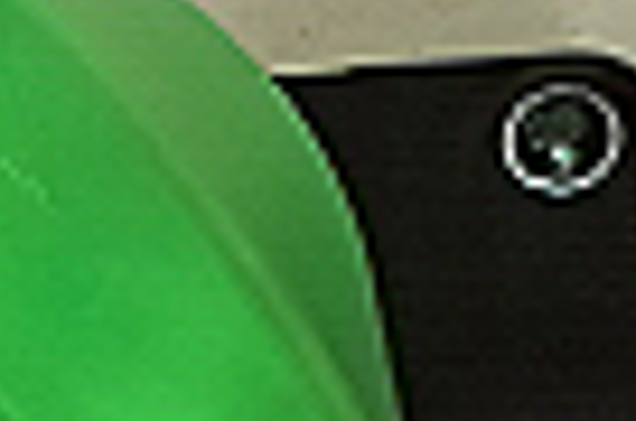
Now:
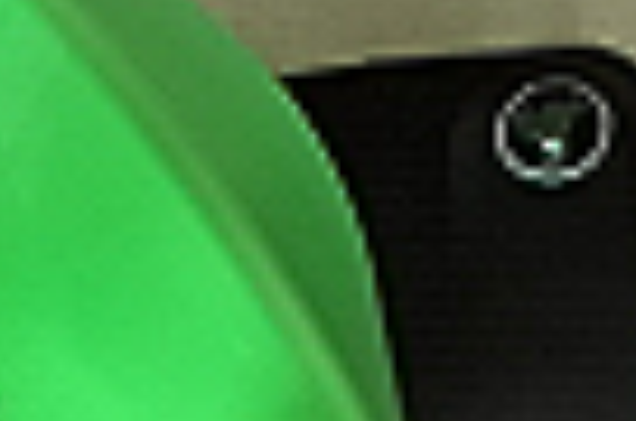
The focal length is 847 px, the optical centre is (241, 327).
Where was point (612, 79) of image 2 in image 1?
[622, 89]
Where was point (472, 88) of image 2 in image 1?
[480, 98]
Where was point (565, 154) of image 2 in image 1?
[574, 163]
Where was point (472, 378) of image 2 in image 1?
[483, 392]
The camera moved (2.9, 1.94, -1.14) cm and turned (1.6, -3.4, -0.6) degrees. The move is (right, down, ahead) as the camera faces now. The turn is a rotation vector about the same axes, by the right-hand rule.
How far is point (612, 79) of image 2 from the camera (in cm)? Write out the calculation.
Match in image 1: (622, 89)
Lens distortion: small
Corrected for the turn = (622, 89) rotated by (-1.6, 3.4, 0.6) degrees = (683, 112)
Shift in x = 683 - 612 = 71 px
Pixels from centre = 683 - 241 = 442 px
Depth = (focal length * move right - pixels from centre * move ahead) / shift = (847 * 2.9 - 442 * (-1.14)) / 71 = (2456.3 - (-503.88)) / 71 = 2960.18 / 71 = 41.7 cm
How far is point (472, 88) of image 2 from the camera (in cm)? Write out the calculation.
Match in image 1: (480, 98)
Lens distortion: small
Corrected for the turn = (480, 98) rotated by (-1.6, 3.4, 0.6) degrees = (536, 122)
Shift in x = 536 - 472 = 64 px
Pixels from centre = 536 - 241 = 295 px
Depth = (focal length * move right - pixels from centre * move ahead) / shift = (847 * 2.9 - 295 * (-1.14)) / 64 = (2456.3 - (-336.3)) / 64 = 2792.6 / 64 = 43.6 cm
